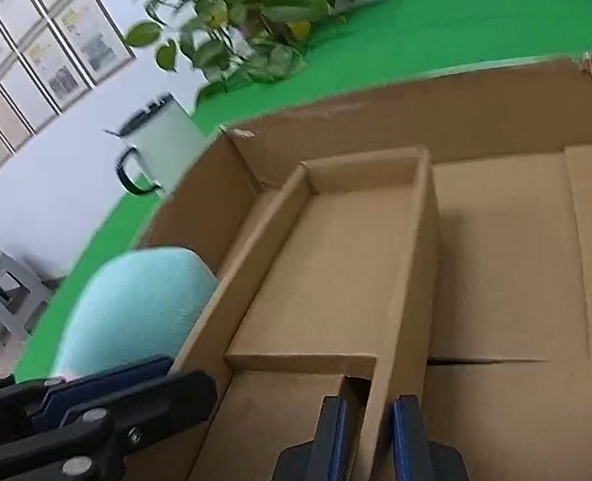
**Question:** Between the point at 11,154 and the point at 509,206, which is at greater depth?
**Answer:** The point at 11,154.

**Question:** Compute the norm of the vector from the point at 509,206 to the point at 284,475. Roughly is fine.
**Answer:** 0.23 meters.

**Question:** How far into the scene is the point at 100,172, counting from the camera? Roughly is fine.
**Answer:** 1.72 meters.

